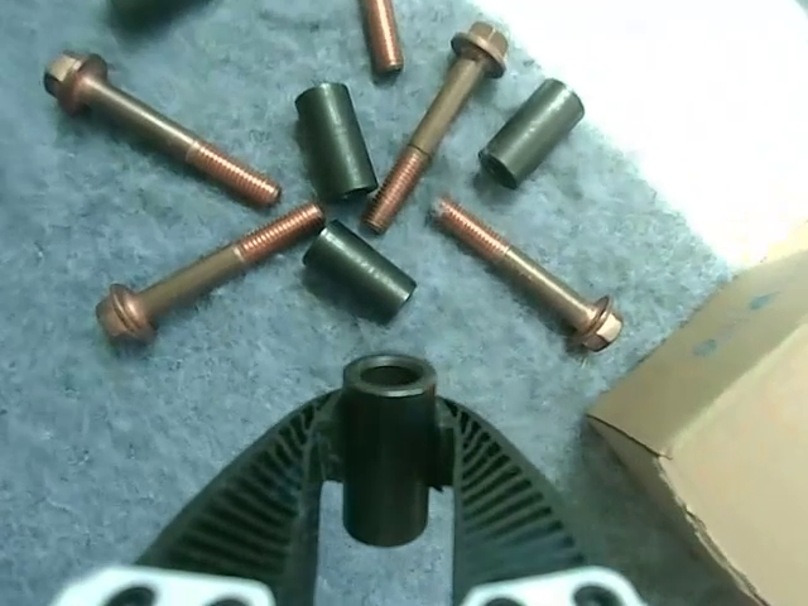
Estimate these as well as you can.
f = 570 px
Q1. Quick question, how long is the dark held sleeve?
A1. 1.6 inches

Q2. Ignore everything else; how wide is the dark held sleeve?
A2. 0.8 inches

